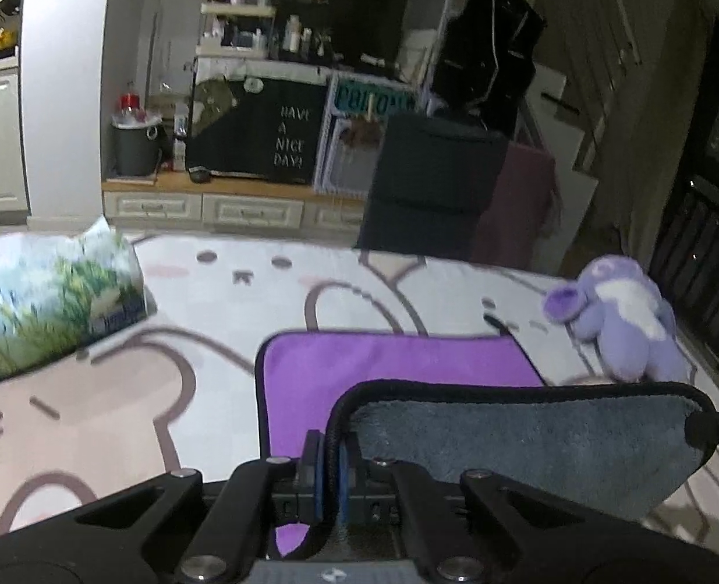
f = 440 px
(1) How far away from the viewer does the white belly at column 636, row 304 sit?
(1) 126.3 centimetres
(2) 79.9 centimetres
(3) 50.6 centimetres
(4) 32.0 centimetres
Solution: 3
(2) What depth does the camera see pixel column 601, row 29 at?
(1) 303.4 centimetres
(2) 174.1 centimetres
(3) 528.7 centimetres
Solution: 2
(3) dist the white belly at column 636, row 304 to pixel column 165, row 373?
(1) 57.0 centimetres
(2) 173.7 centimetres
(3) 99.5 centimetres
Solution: 1
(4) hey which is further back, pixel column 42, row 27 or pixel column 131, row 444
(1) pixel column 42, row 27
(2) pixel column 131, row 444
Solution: 1
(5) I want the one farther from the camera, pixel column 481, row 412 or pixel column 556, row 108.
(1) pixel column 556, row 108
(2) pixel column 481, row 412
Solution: 1
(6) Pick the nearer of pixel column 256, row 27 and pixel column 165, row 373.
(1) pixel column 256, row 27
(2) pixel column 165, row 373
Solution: 2
